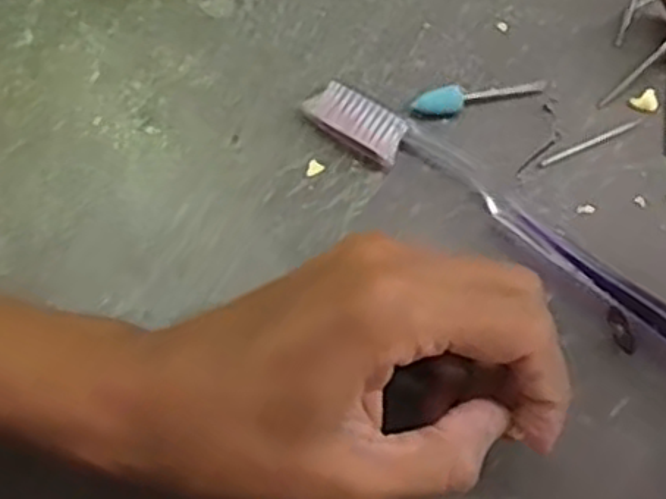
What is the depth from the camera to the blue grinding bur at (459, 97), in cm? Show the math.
Opposite edges: (416, 97), (541, 91)
Real size across the view ≈ 4.7 cm
Apparent size = √((541 - 416)² + (97 - 91)²) = 125 px
Focal length ≈ 920 px
Distance from the camera = focal length · real size / apparent size = 920 · 4.7 / 125 = 34.6 cm
